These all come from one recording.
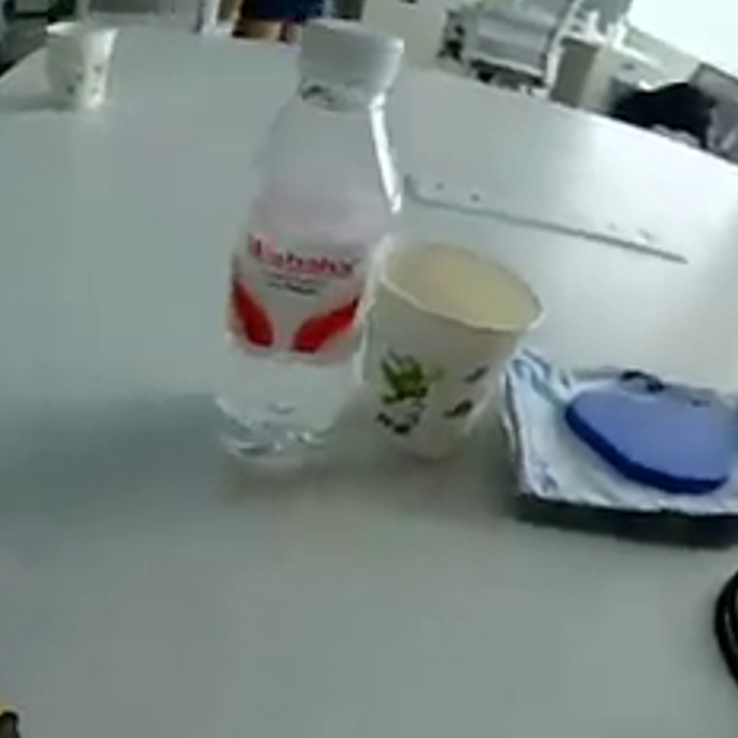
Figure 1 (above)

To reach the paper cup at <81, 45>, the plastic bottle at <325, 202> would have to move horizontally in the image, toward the left.
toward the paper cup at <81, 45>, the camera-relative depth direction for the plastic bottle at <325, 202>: farther
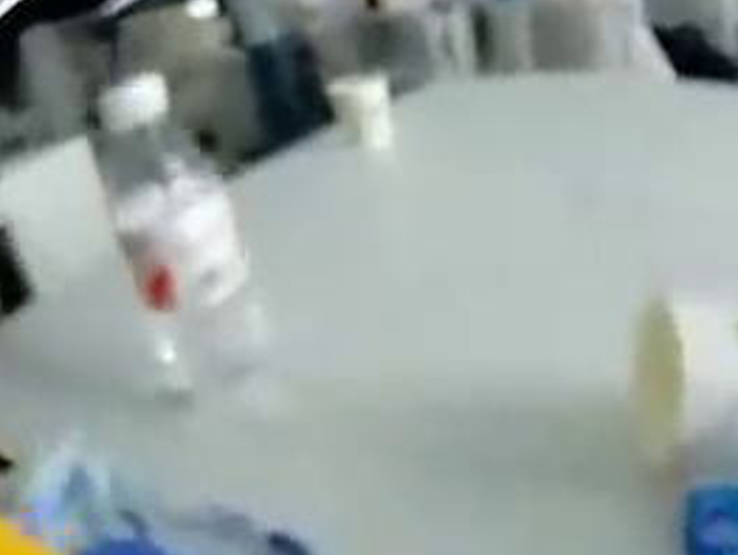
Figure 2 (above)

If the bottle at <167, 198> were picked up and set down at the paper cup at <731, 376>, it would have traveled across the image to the right.
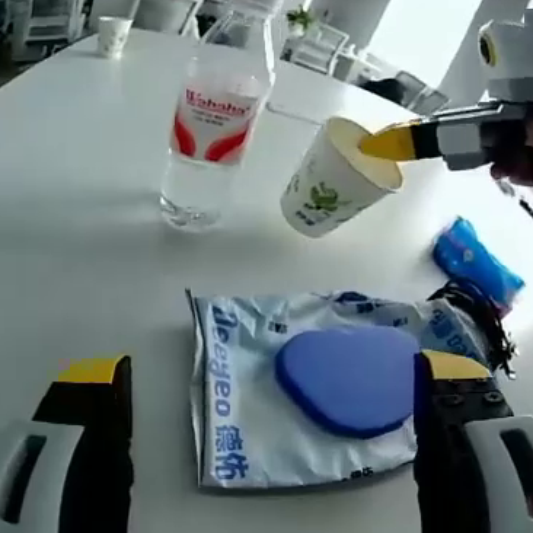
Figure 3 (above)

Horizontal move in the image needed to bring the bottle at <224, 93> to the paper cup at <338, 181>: right.
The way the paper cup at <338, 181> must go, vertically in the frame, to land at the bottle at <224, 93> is up.
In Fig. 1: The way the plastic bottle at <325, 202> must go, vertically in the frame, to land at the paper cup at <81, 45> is up.
